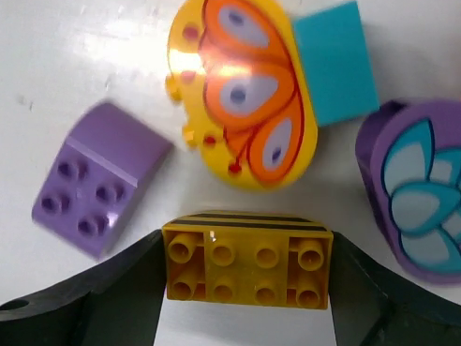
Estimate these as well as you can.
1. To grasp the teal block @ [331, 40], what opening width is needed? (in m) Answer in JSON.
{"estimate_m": 0.019}
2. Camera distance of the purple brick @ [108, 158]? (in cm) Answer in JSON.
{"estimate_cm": 13.4}
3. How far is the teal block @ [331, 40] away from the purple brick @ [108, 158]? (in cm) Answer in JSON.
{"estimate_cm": 8.7}
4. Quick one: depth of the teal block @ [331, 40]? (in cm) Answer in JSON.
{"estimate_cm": 10.5}
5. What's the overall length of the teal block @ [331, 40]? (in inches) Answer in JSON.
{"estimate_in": 1.2}
